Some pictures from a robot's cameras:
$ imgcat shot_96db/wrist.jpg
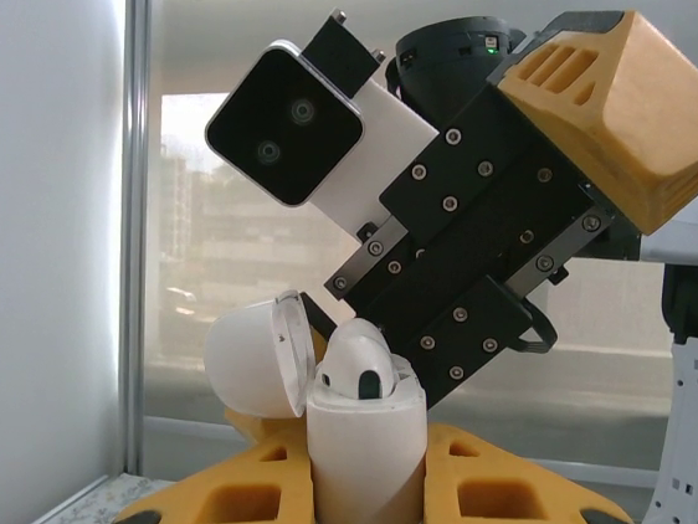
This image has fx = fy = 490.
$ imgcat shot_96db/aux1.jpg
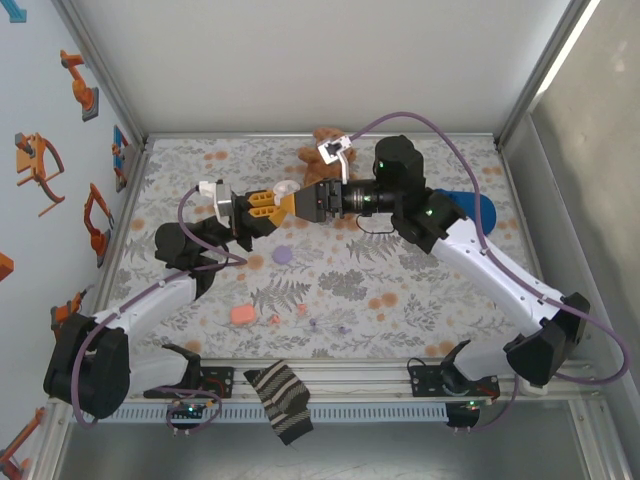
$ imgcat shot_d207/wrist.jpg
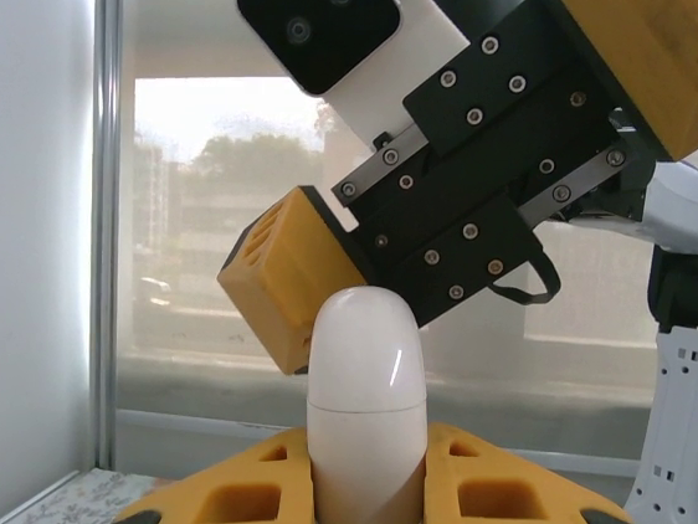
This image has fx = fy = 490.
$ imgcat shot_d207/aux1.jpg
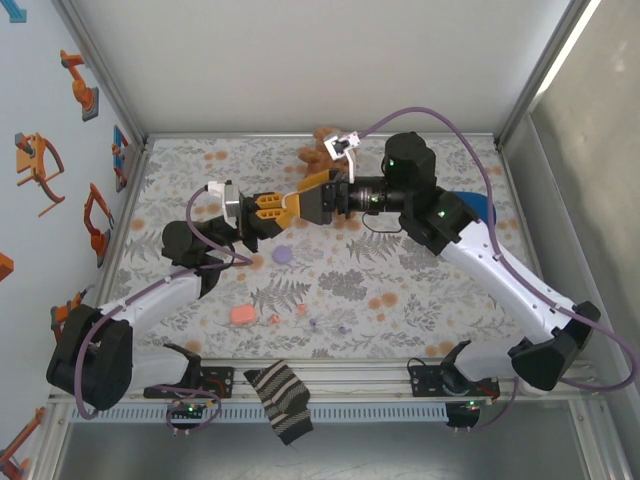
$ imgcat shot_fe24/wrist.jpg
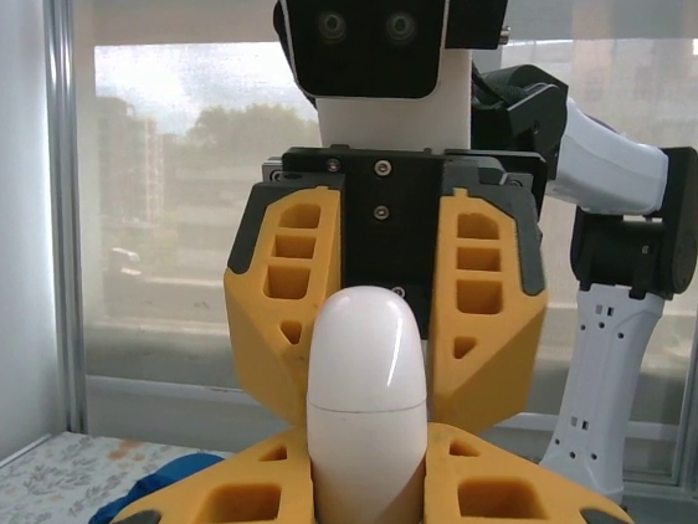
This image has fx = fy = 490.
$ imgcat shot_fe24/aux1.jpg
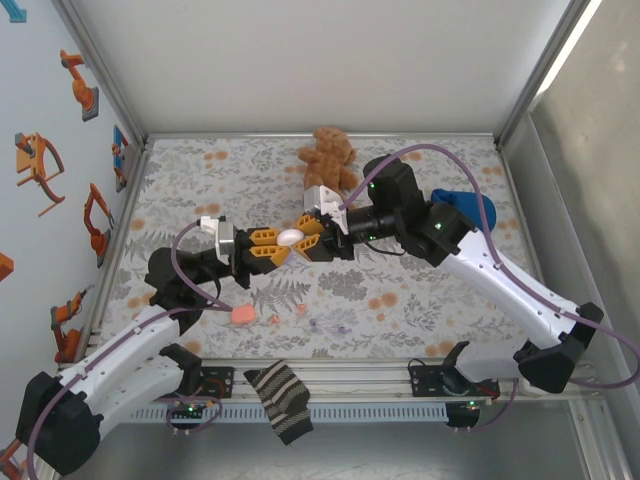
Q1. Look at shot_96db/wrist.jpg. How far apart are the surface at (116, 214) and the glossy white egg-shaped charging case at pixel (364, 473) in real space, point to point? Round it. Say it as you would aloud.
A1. eighty-nine centimetres

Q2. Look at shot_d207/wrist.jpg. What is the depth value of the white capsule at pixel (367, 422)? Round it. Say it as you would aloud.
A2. seven centimetres

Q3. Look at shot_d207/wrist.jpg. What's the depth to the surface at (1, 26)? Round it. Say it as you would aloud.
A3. sixty-six centimetres

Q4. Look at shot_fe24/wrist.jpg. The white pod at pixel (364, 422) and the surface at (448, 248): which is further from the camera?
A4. the surface at (448, 248)

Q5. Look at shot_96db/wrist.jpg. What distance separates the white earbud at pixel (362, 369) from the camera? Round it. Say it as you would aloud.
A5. eight centimetres

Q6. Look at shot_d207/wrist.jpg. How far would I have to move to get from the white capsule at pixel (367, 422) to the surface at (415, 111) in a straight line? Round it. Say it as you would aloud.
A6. twelve centimetres

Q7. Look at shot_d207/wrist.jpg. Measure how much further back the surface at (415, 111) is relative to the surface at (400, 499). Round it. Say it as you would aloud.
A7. nine centimetres

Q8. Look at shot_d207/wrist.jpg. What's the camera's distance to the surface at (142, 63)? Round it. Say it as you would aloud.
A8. eighty-five centimetres

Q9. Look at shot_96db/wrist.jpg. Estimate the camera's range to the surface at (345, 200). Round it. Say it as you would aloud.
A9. eighteen centimetres

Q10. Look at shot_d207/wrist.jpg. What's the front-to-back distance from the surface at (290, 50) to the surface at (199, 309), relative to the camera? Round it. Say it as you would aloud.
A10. seventy-one centimetres

